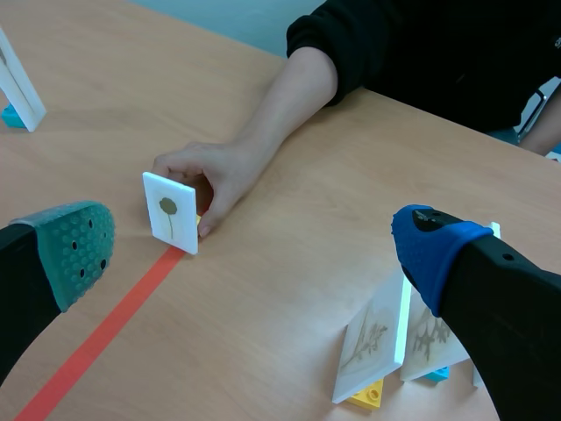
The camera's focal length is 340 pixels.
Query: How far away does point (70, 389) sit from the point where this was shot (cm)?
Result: 28.8 cm
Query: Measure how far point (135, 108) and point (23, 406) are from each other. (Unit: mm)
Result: 396 mm
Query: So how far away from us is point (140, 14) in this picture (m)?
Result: 0.692 m
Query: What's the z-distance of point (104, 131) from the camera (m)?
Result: 0.481 m
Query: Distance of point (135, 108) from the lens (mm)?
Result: 517 mm
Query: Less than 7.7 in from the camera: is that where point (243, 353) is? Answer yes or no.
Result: no
